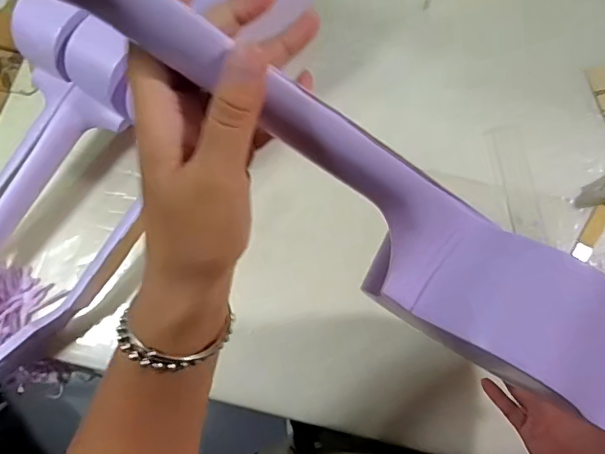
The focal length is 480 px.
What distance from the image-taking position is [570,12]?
673 mm

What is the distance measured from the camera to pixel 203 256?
20.4cm

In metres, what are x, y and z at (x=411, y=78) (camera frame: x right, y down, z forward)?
(0.149, -0.203, 0.646)

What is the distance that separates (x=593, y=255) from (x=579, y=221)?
0.145ft

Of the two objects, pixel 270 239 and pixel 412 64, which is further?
pixel 412 64

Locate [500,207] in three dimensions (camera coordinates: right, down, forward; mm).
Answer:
(253, -25, 603)

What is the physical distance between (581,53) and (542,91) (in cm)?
10.4

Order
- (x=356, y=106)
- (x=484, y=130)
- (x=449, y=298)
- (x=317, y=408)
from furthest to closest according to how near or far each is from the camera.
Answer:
(x=356, y=106) → (x=484, y=130) → (x=317, y=408) → (x=449, y=298)

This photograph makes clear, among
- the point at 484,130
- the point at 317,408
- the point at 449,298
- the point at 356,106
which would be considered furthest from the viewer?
the point at 356,106

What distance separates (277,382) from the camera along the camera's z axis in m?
0.575

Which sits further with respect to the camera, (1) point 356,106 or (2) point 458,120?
(1) point 356,106

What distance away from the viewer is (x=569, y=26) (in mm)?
667

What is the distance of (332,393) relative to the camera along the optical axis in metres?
0.569

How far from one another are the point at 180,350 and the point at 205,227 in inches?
3.01

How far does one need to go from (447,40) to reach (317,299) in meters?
0.414

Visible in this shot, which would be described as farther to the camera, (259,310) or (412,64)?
(412,64)

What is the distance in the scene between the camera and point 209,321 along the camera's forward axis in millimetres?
245

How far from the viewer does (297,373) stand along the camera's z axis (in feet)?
1.893

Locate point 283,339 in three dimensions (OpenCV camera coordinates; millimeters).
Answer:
(-21, 132, 581)

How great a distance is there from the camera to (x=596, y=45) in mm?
651

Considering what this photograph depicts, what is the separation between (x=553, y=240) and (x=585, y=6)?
0.365 m

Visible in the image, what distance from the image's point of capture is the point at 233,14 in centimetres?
22.2

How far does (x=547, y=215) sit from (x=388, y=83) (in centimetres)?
27.1
